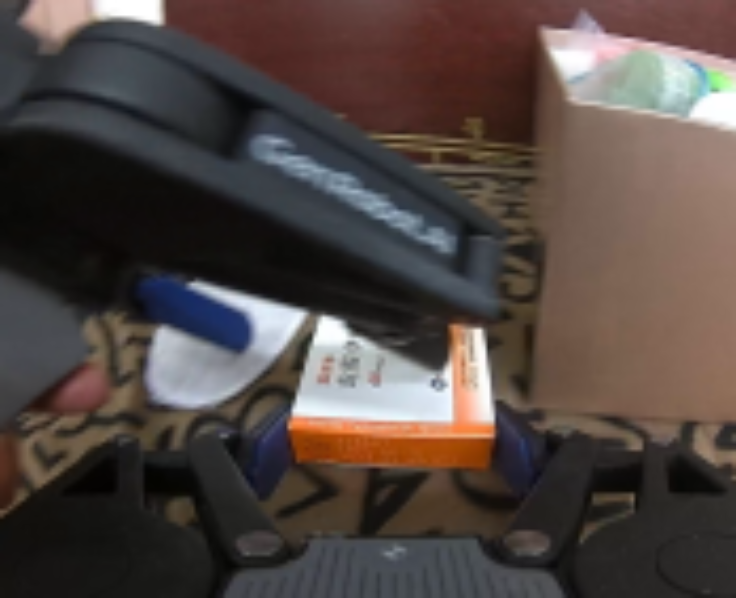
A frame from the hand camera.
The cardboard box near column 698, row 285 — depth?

109 millimetres.

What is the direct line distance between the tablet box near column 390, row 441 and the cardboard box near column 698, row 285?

100 millimetres.

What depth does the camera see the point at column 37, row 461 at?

143 millimetres.

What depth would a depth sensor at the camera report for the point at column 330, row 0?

328 millimetres.

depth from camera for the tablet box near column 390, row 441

110 millimetres.

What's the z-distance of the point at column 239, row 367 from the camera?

185 millimetres.

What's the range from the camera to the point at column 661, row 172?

94 millimetres.

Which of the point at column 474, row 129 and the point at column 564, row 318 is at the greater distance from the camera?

The point at column 474, row 129.

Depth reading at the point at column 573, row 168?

103 millimetres.

